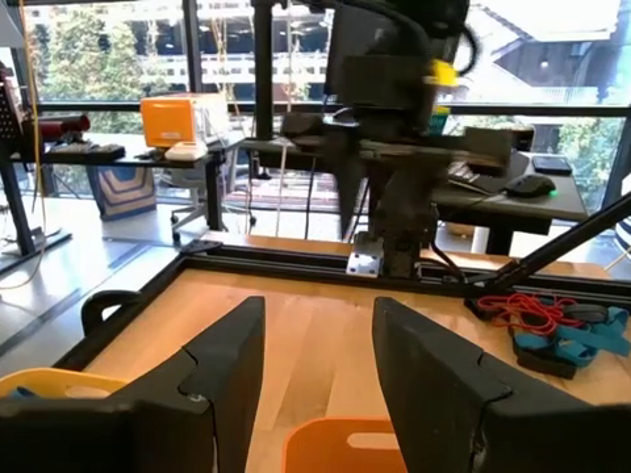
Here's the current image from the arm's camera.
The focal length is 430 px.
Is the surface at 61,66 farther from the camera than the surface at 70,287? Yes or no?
yes
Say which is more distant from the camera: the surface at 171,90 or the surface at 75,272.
The surface at 171,90 is the farther one.
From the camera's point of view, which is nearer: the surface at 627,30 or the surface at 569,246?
the surface at 569,246
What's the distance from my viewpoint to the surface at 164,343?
Estimated at 1.7 ft.
